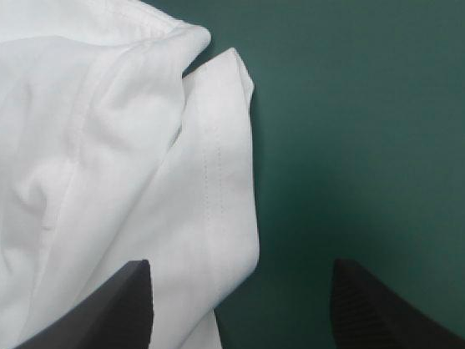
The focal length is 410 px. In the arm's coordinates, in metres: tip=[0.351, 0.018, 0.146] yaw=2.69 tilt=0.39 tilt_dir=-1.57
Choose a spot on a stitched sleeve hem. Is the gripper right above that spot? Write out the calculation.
Stitched sleeve hem: at (217, 192)
Where the gripper would land: (261, 251)
Offset right in the image ≈ -0.019 m
Offset up in the image ≈ 0.026 m
Image right, in the arm's axes = (cos(yaw), sin(yaw)) = (cos(2.69), sin(2.69)) = (-0.900, 0.436)
Image up, in the arm's axes = (-sin(yaw), cos(yaw)) = (-0.436, -0.900)
Move = offset right × image right + offset up × image up = -0.019 × (-0.900, 0.436) + 0.026 × (-0.436, -0.900) = (0.006, -0.032) m
Goal = tip + move = (0.351, 0.018) + (0.006, -0.032) = (0.357, -0.014) m
Distance to move = √(0.006² + (-0.032)²) = 0.033 m
Lined up (within 0.02 m)? 0.033 ≥ 0.02, so no
